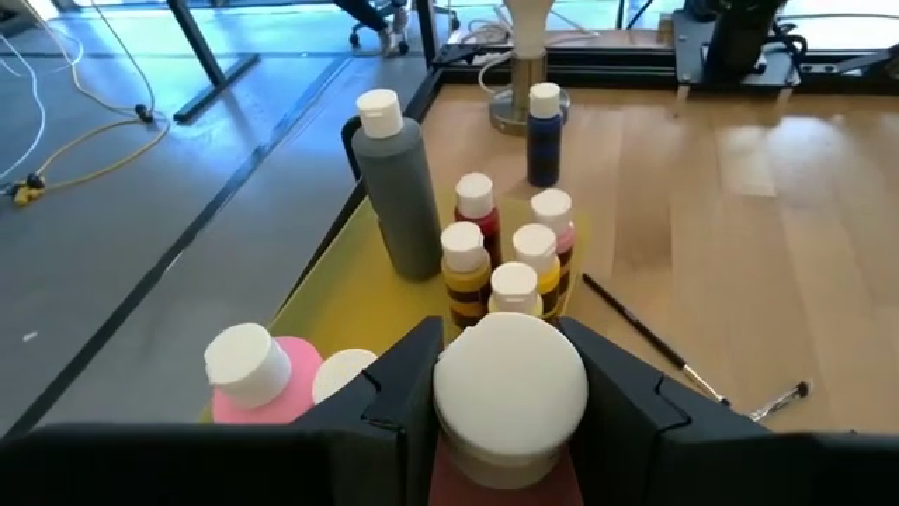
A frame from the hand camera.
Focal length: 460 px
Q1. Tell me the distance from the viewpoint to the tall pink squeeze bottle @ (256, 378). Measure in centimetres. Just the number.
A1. 17.3

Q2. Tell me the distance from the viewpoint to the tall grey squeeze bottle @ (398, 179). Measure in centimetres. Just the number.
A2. 31.8

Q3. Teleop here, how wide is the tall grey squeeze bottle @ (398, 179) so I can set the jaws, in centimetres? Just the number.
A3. 4.6

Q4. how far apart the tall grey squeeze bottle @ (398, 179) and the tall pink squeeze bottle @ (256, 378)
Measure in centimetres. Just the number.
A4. 18.0

